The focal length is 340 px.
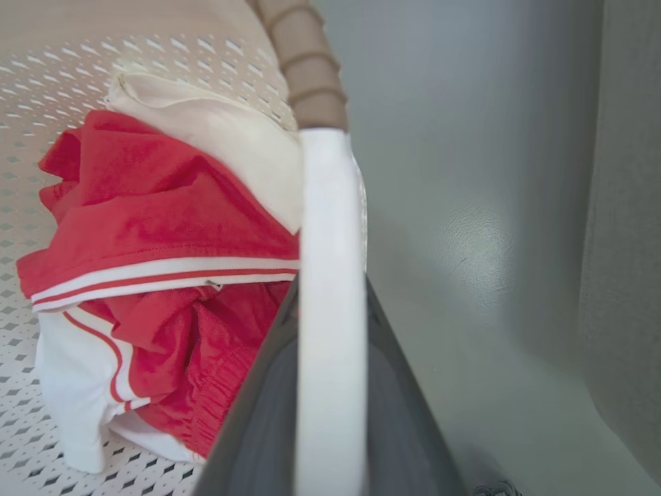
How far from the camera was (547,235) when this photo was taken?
318mm

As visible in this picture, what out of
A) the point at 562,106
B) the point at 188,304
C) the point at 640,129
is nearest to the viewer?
the point at 188,304

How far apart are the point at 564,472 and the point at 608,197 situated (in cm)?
28.3

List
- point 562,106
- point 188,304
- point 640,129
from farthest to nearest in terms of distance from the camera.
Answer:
1. point 562,106
2. point 640,129
3. point 188,304

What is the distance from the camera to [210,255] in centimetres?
14.8

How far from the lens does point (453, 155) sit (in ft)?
1.081

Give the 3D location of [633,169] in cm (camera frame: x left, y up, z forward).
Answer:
(-17.3, 4.5, 19.2)

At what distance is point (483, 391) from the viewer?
348mm

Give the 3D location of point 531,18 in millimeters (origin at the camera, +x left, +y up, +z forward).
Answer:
(-177, 202, 293)

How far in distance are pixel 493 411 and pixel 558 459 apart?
7.3 cm

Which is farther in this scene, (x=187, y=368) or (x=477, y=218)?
(x=477, y=218)

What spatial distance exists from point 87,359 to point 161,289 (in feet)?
0.232

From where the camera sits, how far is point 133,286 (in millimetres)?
141

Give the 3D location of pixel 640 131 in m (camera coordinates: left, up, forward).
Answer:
(-0.176, 0.066, 0.189)

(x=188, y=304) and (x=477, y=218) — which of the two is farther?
(x=477, y=218)

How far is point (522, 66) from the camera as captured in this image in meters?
0.302

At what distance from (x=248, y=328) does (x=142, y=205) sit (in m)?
0.076

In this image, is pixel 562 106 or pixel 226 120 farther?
pixel 562 106

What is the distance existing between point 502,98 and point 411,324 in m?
0.238

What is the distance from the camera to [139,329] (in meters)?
0.151

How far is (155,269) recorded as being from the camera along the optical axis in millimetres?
141

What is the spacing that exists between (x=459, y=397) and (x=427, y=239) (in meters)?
0.170

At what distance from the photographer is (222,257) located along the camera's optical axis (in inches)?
5.89
